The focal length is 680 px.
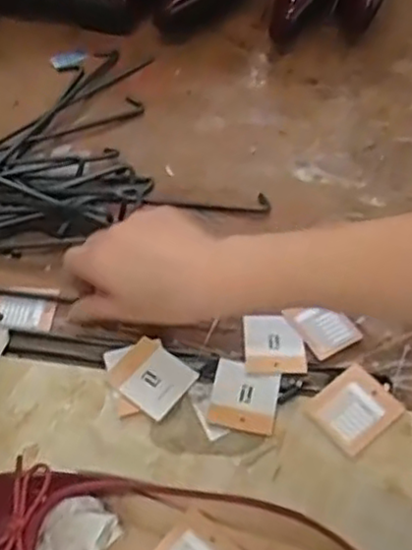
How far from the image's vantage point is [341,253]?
0.398m

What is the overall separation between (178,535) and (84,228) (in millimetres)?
249

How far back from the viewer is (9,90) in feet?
2.217

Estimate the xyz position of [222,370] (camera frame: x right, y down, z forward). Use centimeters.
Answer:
(1.1, 6.5, 48.6)

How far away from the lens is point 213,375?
48.7cm

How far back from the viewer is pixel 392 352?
1.613 feet

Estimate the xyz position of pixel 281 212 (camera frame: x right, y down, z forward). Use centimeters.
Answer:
(6.3, -5.4, 57.0)

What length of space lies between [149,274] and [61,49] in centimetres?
39.4

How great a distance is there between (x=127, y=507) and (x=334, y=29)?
538 millimetres

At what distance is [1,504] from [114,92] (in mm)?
425

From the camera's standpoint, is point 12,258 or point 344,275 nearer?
point 344,275

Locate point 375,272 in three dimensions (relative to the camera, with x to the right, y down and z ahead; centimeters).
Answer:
(9.6, -0.3, 39.4)

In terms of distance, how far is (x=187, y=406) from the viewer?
1.530ft

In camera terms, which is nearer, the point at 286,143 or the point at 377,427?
the point at 377,427

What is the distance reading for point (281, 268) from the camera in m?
0.414

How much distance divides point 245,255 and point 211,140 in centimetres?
25.4

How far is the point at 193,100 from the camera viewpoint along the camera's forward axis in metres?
0.679

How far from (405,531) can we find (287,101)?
1.306 feet

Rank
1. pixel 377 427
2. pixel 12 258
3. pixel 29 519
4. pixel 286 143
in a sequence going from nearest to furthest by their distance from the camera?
pixel 29 519, pixel 377 427, pixel 12 258, pixel 286 143

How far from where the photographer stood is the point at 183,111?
670 millimetres

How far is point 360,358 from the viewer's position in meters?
0.493

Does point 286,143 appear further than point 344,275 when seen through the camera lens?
Yes

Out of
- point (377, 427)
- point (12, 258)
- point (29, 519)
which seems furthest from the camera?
point (12, 258)
